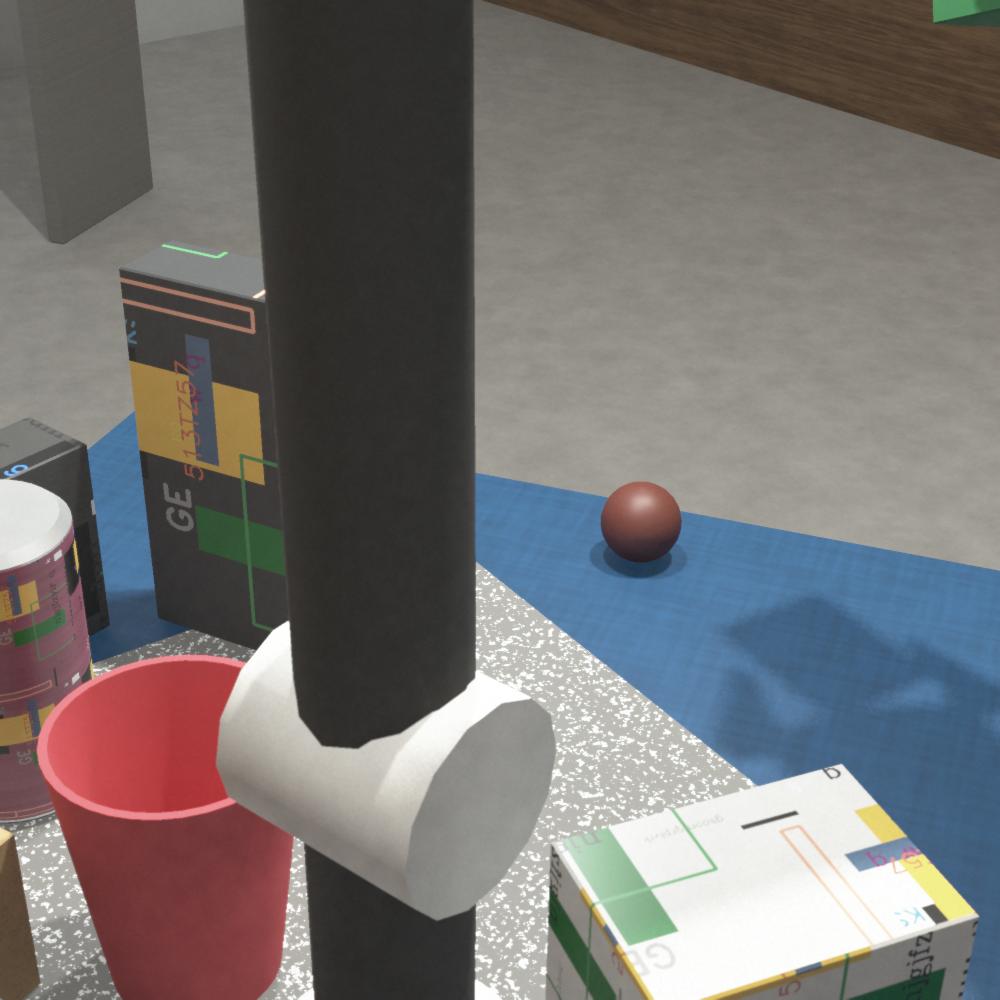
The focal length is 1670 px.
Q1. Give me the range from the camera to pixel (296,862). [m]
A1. 0.638 m

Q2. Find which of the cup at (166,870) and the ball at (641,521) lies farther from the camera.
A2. the ball

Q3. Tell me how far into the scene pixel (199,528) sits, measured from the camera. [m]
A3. 0.737 m

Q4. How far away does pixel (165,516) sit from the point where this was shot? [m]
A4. 0.744 m

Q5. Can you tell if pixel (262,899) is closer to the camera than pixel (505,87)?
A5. yes

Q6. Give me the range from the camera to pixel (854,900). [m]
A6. 0.395 m

